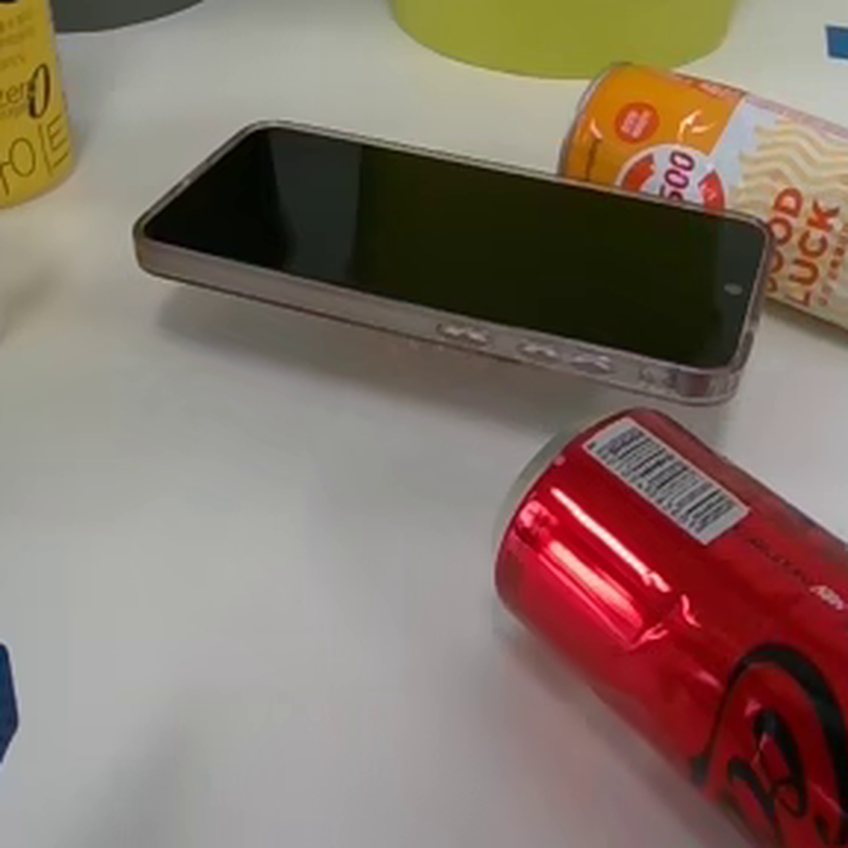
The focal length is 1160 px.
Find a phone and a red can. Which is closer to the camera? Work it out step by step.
Phone: at (678, 304), depth ≈ 28.6 cm
Red can: at (731, 631), depth ≈ 19.5 cm
Comparison: 19.5 < 28.6
Answer: red can
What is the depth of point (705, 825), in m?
0.217
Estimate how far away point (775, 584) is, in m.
0.198
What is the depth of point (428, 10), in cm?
49.2
